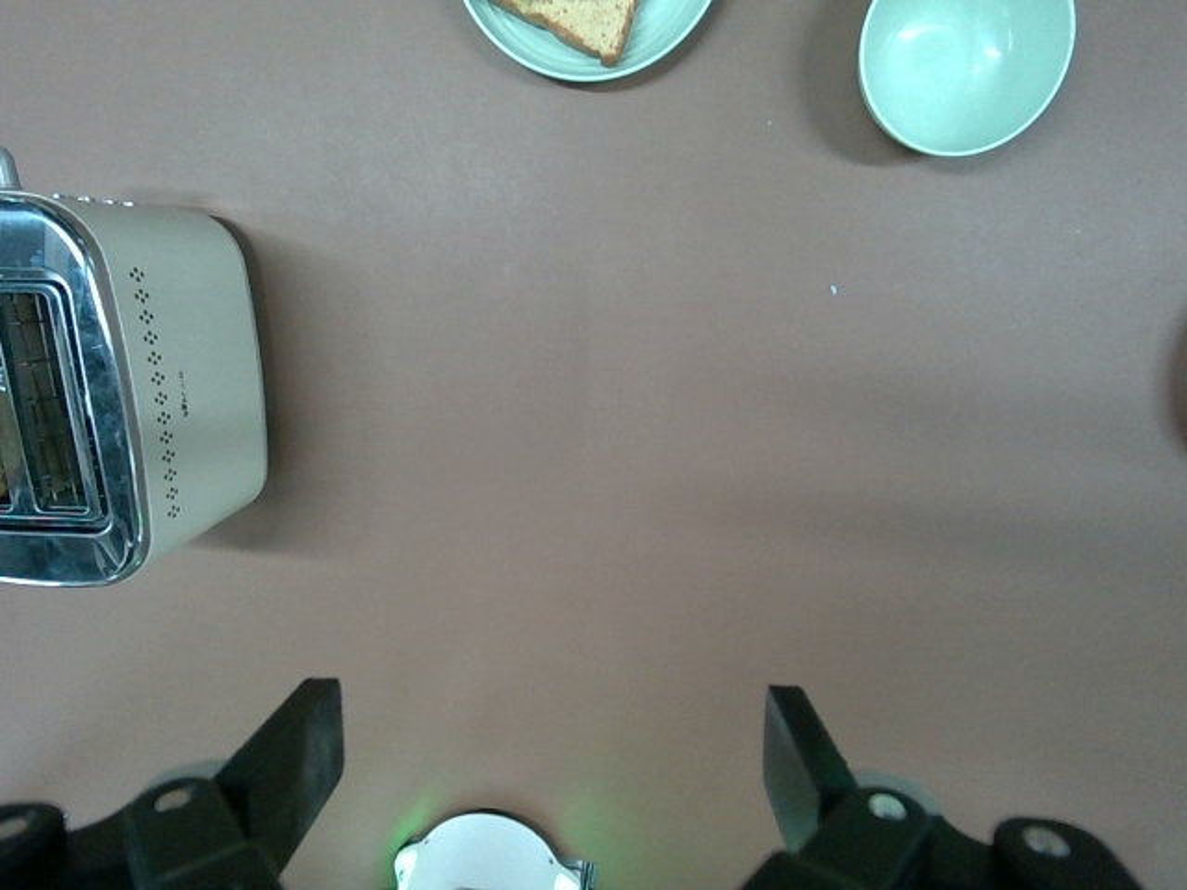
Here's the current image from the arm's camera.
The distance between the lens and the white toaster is 44.4 centimetres.
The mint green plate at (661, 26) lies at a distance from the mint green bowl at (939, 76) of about 20.0 centimetres.
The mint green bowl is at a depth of 50.4 centimetres.
